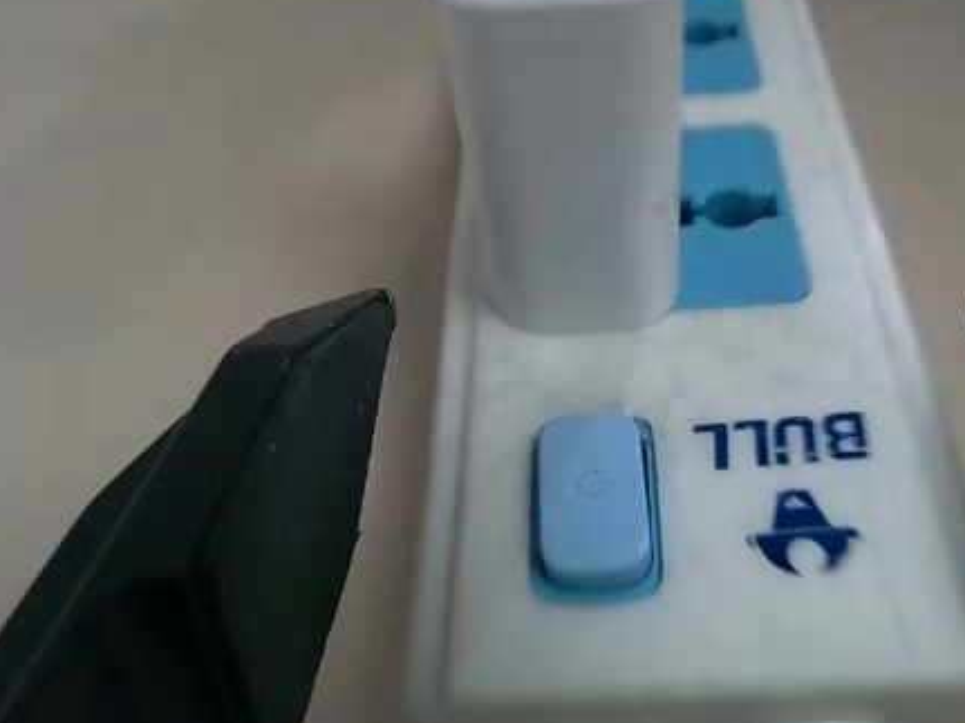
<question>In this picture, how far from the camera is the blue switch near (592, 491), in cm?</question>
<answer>8.8 cm</answer>
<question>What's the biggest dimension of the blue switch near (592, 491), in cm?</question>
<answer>1.8 cm</answer>
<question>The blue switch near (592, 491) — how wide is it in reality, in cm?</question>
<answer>1.2 cm</answer>
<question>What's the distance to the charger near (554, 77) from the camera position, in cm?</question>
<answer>8.3 cm</answer>
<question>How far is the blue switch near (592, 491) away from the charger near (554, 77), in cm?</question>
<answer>4.1 cm</answer>
